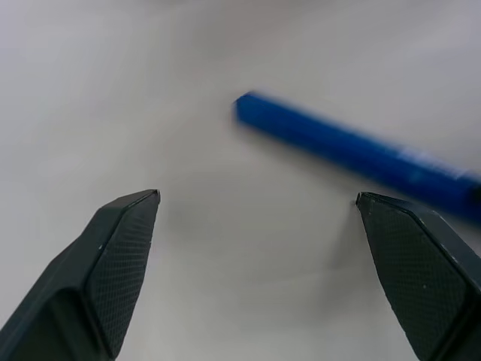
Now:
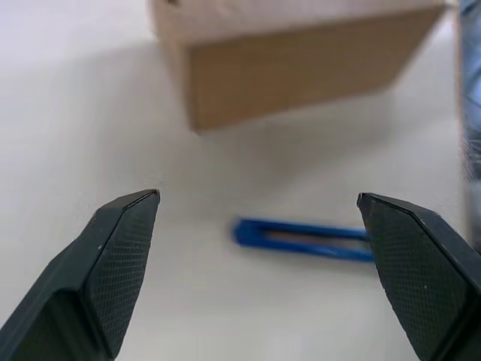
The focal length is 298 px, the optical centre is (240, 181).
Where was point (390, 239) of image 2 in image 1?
on the gripper
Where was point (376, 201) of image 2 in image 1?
on the gripper
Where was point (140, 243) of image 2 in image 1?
on the gripper
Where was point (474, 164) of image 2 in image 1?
out of view
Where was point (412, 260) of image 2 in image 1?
on the gripper
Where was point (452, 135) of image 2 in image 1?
out of view
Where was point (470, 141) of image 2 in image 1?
out of view
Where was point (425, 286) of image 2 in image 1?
on the gripper
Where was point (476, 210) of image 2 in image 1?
out of view
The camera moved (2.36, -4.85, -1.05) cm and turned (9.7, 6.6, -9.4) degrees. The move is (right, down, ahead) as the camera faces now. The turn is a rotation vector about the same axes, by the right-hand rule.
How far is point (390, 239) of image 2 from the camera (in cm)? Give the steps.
Match in image 1: it moves with the camera, so can't triangulate
Estimated depth ≈ 8.2 cm
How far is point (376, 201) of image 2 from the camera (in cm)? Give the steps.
Match in image 1: it moves with the camera, so can't triangulate
Estimated depth ≈ 8.9 cm
